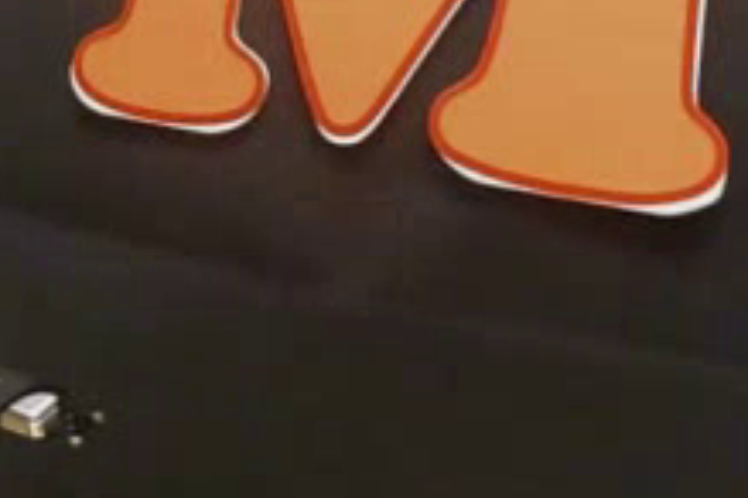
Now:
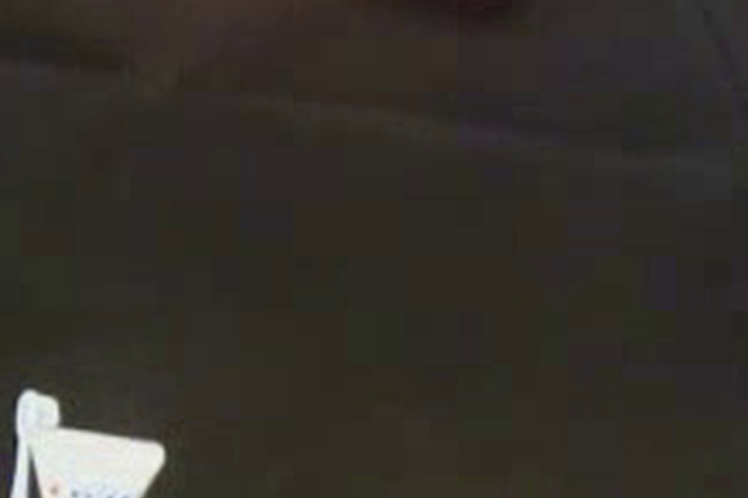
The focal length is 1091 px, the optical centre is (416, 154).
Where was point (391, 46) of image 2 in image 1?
[581, 268]
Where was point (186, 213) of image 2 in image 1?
[372, 417]
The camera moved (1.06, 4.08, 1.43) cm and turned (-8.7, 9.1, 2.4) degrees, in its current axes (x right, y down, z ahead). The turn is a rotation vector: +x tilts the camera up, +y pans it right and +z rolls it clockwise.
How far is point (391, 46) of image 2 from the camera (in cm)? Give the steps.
Match in image 1: (581, 268)
Lens distortion: too large to triangulate
Depth by eye ~ 53.7 cm
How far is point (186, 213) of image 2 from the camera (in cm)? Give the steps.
Match in image 1: (372, 417)
Lens distortion: too large to triangulate
Depth by eye ~ 56.5 cm
